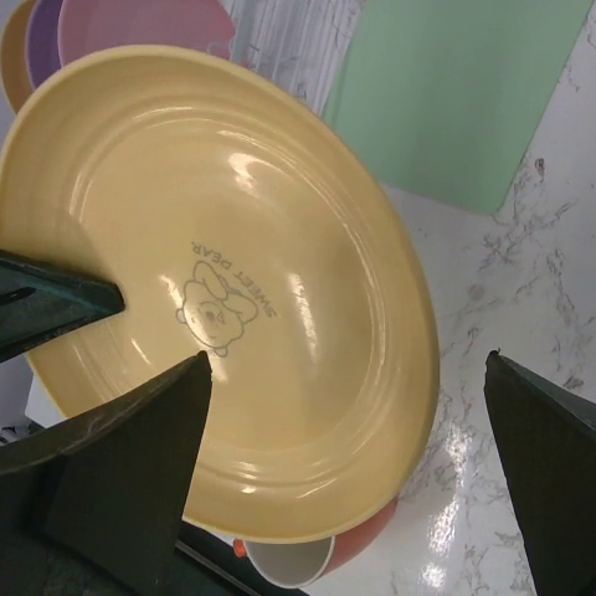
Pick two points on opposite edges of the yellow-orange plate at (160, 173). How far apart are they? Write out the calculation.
Actual size: about 19.1 cm
Opposite edges: (16, 118), (417, 457)
Apparent size = sqrt((417 - 16)^2 + (457 - 118)^2) = 525 px
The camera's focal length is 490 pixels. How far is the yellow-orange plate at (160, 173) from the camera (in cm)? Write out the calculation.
Depth = focal length * actual size / apparent size = 490 * 19.1 / 525 = 17.8 cm
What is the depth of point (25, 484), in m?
0.07
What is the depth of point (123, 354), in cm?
23.3
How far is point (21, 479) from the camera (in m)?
0.07
